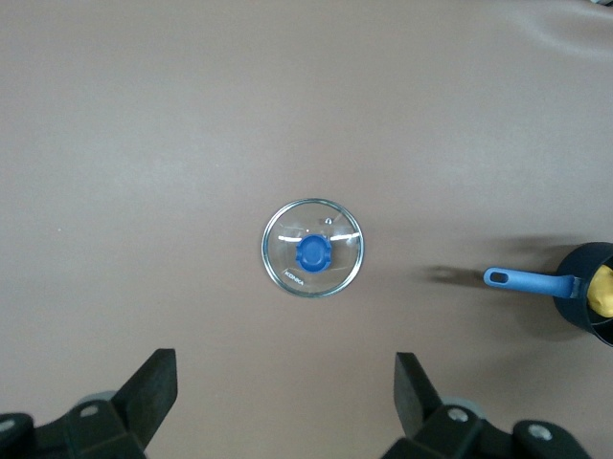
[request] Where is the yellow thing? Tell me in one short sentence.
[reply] The yellow thing is inside the dark blue pot.
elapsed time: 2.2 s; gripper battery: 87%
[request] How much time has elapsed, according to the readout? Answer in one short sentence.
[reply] The elapsed time is 2.2 s.
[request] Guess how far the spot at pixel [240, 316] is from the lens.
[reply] around 64 cm
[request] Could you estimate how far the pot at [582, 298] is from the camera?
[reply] around 58 cm
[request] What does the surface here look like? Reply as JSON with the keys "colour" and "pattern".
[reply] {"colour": "beige-grey", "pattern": "plain"}
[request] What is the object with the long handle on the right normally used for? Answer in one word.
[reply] Cooking
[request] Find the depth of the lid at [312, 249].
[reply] around 58 cm
